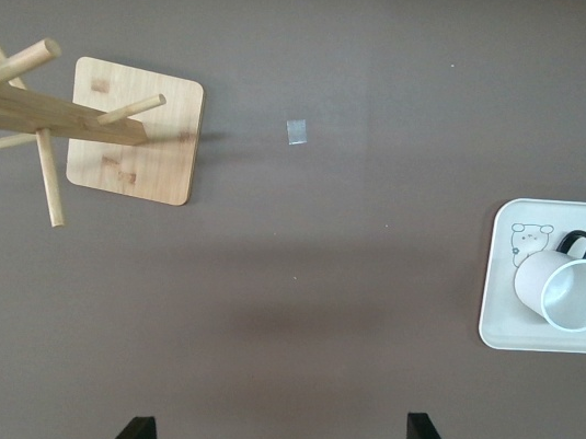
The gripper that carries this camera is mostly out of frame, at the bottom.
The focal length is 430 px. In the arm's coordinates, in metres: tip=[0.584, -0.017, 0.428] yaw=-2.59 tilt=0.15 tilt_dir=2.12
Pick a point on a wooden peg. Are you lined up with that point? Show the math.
Wooden peg: at (46, 50)
Where the gripper would land: (303, 234)
Offset right in the picture: about -0.129 m
Offset up in the picture: about 0.159 m
Picture right, in the arm's axes = (cos(yaw), sin(yaw)) = (cos(-2.59), sin(-2.59)) = (-0.852, -0.524)
Picture up, in the arm's axes = (-sin(yaw), cos(yaw)) = (0.524, -0.852)
Move = offset right * picture right + offset up * picture up = -0.129 * (-0.852, -0.524) + 0.159 * (0.524, -0.852) = (0.193, -0.068) m
Target = tip + move = (0.584, -0.017) + (0.193, -0.068) = (0.777, -0.085) m
Length of the move = sqrt(0.193^2 + (-0.068)^2) = 0.205 m
Lined up (within 0.02 m)? 0.205 >= 0.02, so no
